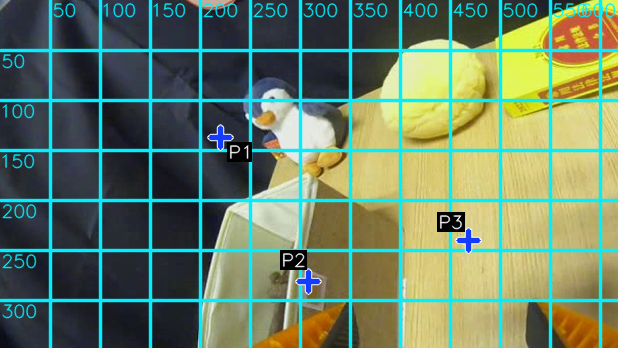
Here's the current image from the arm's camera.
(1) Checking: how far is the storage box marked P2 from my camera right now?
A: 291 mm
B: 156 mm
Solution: A
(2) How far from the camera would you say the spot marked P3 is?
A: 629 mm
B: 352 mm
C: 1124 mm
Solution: B
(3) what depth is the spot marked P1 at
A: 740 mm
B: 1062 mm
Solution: B
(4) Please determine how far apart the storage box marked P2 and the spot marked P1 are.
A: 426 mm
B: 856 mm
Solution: B
